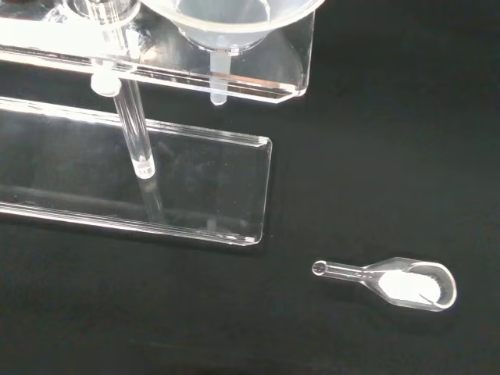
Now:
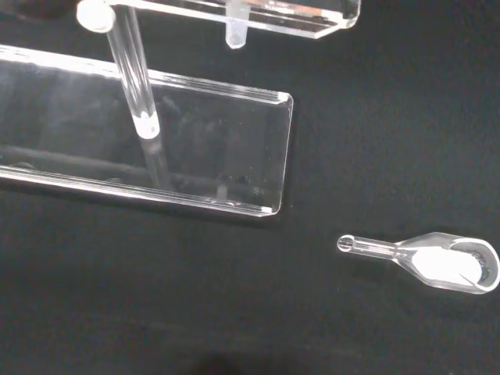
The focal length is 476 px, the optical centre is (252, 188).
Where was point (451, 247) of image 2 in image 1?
[410, 270]
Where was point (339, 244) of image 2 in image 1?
[313, 268]
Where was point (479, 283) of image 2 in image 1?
[437, 301]
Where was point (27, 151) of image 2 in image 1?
[38, 192]
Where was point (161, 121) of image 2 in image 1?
[156, 163]
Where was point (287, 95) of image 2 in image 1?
[267, 139]
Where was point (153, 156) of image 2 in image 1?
[149, 194]
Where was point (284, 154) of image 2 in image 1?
[265, 190]
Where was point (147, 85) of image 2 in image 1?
[145, 133]
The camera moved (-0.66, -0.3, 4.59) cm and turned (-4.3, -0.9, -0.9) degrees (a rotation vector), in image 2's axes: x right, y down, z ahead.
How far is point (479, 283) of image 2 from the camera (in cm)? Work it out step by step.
In image 1: (437, 301)
Lens distortion: small
Without the rotation = (437, 301) rotated by (4.3, 0.9, 0.9) degrees = (441, 267)
Shift in x = 441 - 479 = -38 px
Pixels from centre = 441 - 252 = 189 px
Depth = (focal length × move right - pixels from centre × move ahead) / shift = (476 × (-0.66) - 189 × 4.59) / (-38) = (-314.16 - 867.51) / (-38) = -1181.67 / (-38) = 31.1 cm
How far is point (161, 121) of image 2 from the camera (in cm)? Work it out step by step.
In image 1: (156, 163)
Lens distortion: small
Without the rotation = (156, 163) rotated by (4.3, 0.9, 0.9) degrees = (164, 126)
Shift in y = 126 - 121 = 5 px, too small to triangulate
Estimated depth ≈ 34.4 cm
